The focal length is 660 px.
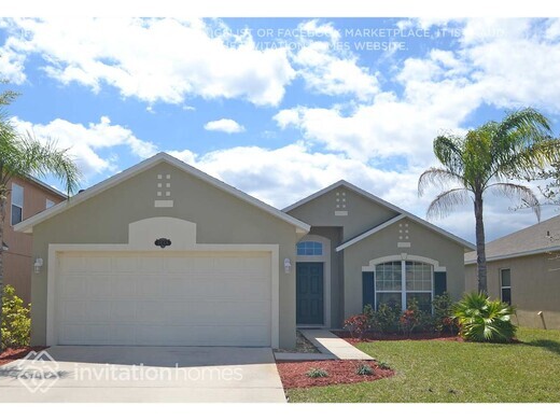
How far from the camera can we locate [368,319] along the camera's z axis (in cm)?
1922

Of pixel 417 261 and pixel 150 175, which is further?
pixel 417 261

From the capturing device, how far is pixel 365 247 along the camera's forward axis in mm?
20445

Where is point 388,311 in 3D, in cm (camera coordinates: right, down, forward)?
(316, 297, 1943)

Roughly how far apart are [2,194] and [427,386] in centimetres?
874

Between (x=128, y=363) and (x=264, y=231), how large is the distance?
4.24 meters

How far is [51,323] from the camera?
14.5 m

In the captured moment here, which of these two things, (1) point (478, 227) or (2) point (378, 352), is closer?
(2) point (378, 352)

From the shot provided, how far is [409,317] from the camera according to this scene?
753 inches

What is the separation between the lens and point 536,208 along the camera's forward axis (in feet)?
51.3

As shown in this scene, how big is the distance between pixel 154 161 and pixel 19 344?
5.07 m

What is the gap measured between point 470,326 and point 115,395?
1045 centimetres

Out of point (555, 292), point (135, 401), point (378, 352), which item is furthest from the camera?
point (555, 292)

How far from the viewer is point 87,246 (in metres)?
14.7

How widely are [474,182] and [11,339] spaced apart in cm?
1257

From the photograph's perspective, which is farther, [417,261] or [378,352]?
[417,261]

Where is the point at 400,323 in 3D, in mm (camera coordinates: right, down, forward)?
(3469, 3285, 19247)

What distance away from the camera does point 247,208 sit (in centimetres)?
1485

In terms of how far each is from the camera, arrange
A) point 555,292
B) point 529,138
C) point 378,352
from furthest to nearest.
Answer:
point 555,292
point 529,138
point 378,352

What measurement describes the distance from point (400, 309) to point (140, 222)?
8791 millimetres

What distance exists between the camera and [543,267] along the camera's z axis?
21589 mm

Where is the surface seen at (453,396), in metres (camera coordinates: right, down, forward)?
(2.52, 2.71, 9.68)

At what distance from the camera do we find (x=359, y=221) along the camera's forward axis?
2149 cm
